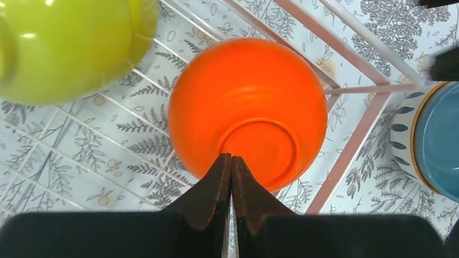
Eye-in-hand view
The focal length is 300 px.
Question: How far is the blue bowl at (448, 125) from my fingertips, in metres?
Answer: 0.256 metres

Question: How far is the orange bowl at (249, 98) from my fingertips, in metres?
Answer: 0.036 metres

